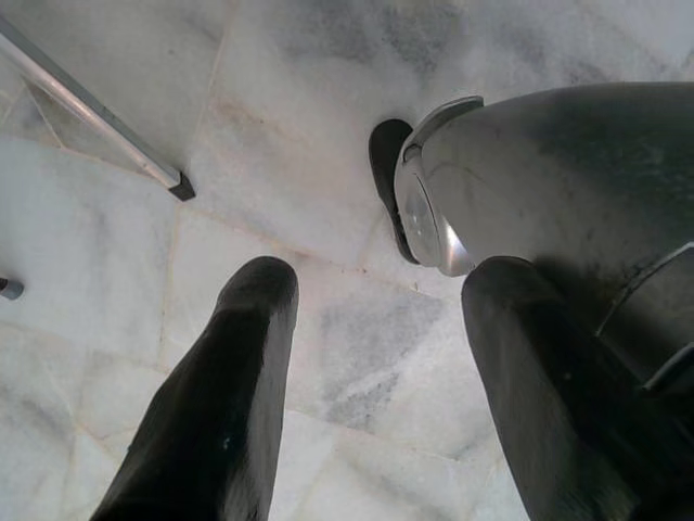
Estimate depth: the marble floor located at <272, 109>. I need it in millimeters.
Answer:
557 mm
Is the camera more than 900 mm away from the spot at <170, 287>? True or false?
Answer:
false
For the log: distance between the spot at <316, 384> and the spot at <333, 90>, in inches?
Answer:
16.3 in
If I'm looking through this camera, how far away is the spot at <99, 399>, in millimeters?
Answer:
667 mm
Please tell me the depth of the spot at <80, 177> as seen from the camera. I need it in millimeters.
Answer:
581 mm
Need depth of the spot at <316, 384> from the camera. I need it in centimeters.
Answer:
65.1 cm
